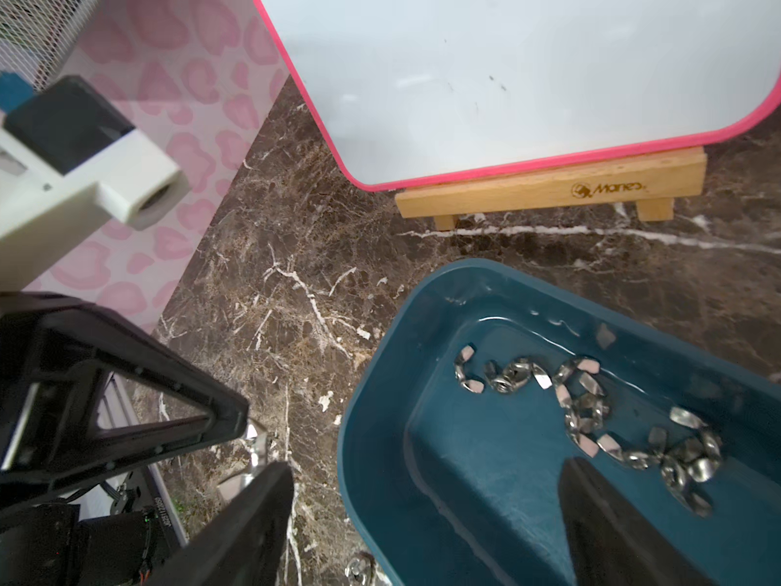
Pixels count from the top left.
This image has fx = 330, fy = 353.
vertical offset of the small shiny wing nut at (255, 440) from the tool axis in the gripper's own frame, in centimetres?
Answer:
Move 19.5 centimetres down.
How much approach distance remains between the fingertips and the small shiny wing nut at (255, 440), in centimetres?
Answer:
18.2 centimetres forward.
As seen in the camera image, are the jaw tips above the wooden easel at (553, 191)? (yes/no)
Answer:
No.
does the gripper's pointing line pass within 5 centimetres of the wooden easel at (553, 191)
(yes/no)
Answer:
no
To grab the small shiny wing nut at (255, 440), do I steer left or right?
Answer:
The answer is left.
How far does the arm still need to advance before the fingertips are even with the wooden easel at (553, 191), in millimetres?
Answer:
145 millimetres in the pointing direction.
